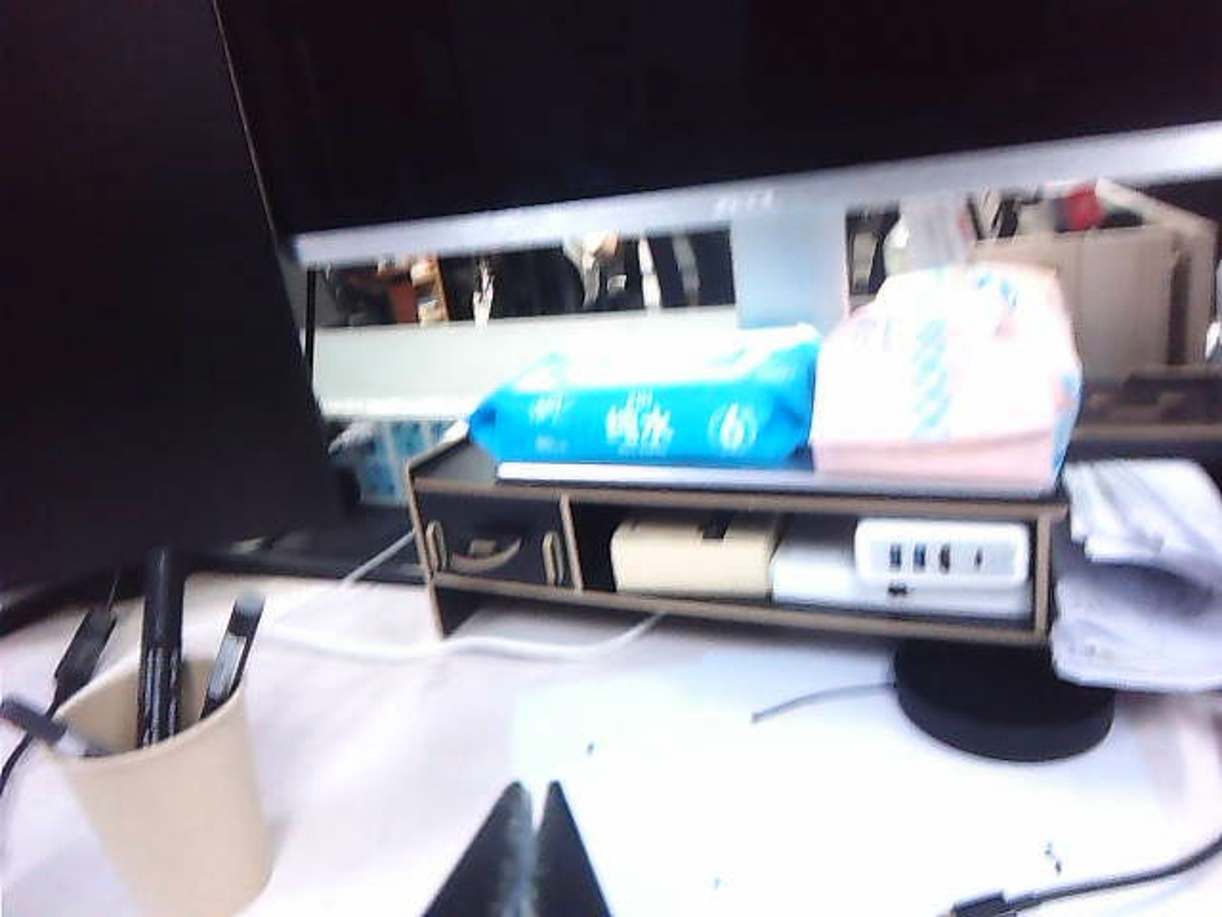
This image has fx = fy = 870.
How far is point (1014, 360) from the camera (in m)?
0.392
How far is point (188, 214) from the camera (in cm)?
55.0
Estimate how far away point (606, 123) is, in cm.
48.5
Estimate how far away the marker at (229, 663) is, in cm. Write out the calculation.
Actual span: about 4.9 cm
Edge pixels: (214, 709), (253, 593)
Span in pixels = sqrt((253 - 214)^2 + (709 - 593)^2) = 122 px
Distance from the camera = focal length * actual span / span in pixels = 870 * 4.9 / 122 = 34.9 cm
